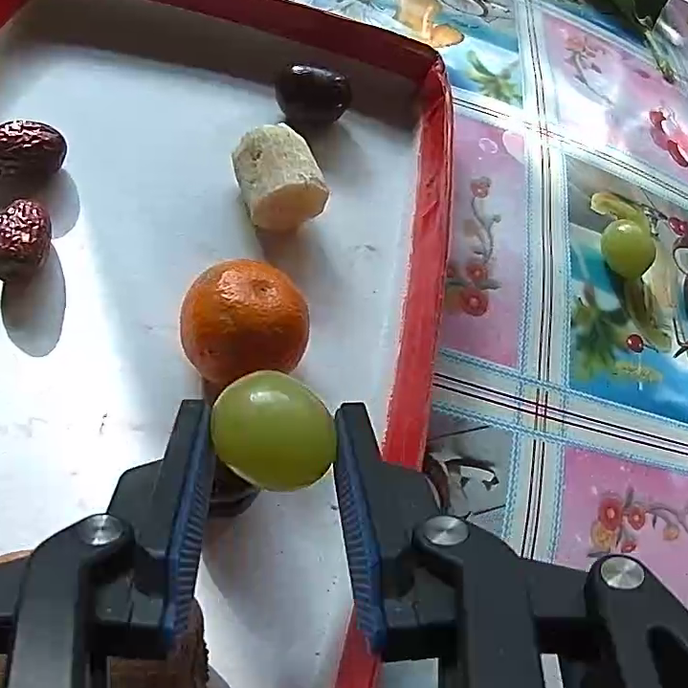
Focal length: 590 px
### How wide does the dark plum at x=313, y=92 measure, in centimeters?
3.0

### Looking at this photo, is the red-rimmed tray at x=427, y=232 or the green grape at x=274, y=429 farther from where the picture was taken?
red-rimmed tray

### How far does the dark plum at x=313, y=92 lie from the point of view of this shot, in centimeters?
22.4

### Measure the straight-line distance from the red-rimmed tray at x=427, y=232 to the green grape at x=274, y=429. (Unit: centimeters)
10.8

